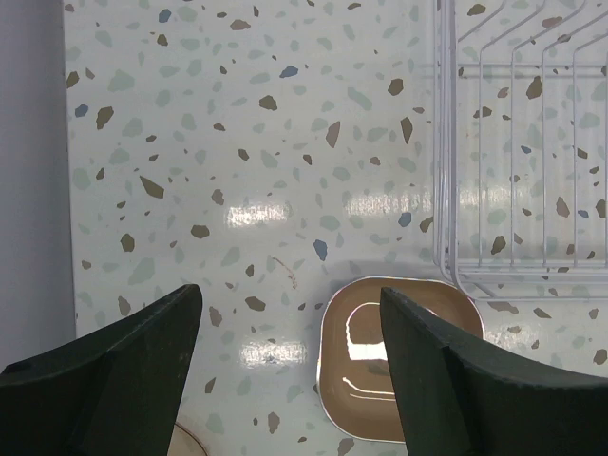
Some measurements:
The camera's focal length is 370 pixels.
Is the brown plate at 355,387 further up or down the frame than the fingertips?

down

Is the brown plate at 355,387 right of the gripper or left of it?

right

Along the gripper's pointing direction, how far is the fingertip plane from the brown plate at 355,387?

about 1.7 inches

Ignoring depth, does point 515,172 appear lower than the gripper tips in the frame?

no

